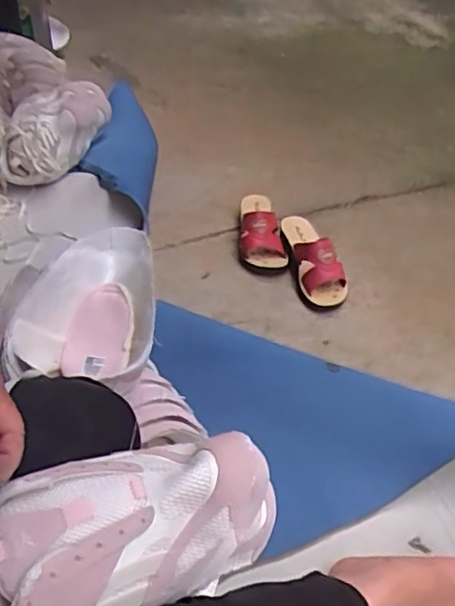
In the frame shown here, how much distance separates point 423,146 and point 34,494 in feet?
4.274

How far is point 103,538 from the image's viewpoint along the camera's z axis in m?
0.405

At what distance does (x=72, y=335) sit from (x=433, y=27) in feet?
5.824

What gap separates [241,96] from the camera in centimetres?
164.2

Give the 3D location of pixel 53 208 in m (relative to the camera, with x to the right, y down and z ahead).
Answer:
(-0.366, -0.199, 1.269)

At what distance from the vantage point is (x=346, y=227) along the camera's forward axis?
1242 mm

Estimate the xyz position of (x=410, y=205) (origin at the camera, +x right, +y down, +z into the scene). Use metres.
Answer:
(0.389, -0.207, 1.296)

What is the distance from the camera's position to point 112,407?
1.802 feet

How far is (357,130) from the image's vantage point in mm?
1532

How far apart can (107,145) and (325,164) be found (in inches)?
20.04

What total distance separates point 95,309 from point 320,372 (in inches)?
14.32

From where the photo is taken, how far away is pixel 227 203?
4.139 ft

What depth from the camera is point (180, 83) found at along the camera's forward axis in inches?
67.35

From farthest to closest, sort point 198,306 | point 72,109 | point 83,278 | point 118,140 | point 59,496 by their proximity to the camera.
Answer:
point 118,140
point 72,109
point 198,306
point 83,278
point 59,496

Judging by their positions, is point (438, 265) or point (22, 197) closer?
point (438, 265)

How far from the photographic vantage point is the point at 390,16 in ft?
6.713

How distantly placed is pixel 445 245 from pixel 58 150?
0.816m

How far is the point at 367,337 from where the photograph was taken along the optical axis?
1036mm

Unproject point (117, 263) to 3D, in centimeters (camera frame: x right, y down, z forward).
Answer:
(-13.5, -4.9, 73.8)

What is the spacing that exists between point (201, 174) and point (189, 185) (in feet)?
0.153

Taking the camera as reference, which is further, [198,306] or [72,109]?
[72,109]

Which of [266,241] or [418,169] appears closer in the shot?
[266,241]

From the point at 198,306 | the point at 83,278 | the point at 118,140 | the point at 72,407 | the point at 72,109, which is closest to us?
the point at 72,407
